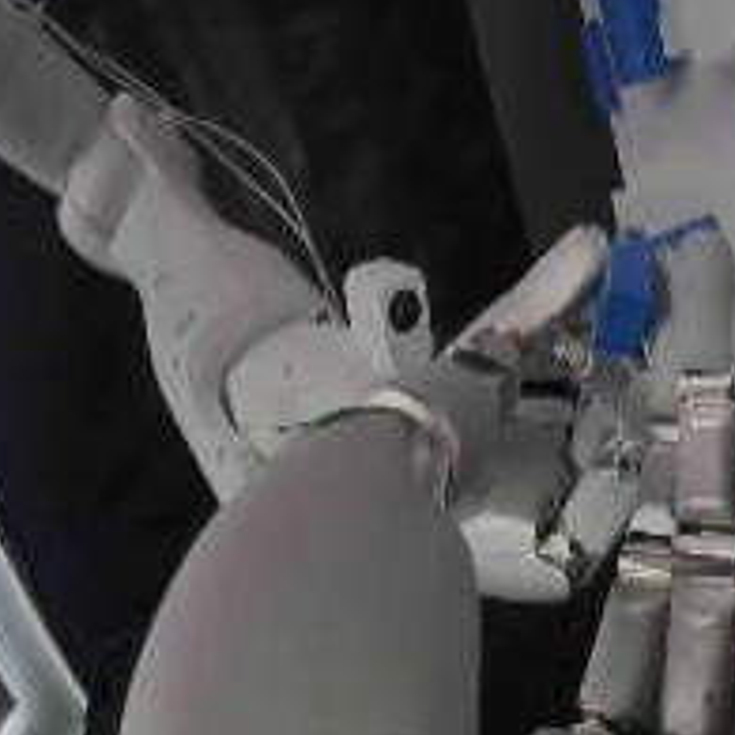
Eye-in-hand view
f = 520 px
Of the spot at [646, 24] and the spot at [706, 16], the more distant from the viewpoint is the spot at [646, 24].
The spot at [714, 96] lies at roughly 18.3 centimeters from the camera.
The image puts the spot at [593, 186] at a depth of 36.8 centimeters.
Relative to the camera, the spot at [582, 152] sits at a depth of 37.3 centimeters.
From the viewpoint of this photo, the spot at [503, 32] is 47.6 centimeters away.
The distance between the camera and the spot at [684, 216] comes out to 22.3 centimeters.
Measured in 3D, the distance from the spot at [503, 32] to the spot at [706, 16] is 36.2 centimeters.
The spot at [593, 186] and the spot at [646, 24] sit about 18.3 centimeters from each other.
